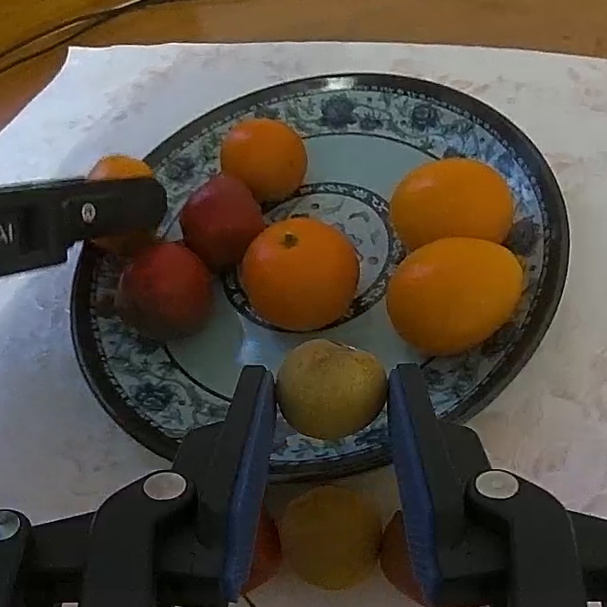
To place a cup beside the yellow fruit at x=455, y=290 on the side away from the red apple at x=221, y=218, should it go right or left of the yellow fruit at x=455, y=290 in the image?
Right.

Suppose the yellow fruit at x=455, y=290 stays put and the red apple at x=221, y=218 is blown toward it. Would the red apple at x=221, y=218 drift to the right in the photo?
Yes.

